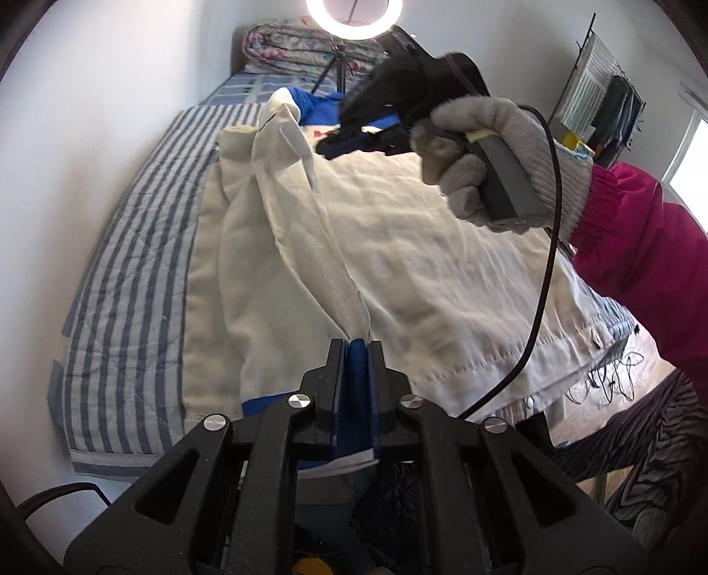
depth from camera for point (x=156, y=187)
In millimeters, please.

About 318 mm

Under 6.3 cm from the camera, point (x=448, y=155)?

No

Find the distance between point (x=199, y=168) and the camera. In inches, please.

About 14.2 in

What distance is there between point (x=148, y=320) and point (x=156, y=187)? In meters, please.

About 0.233 m

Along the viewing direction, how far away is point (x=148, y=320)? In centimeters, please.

About 20.9 cm

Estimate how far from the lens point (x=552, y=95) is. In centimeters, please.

About 159.6 cm

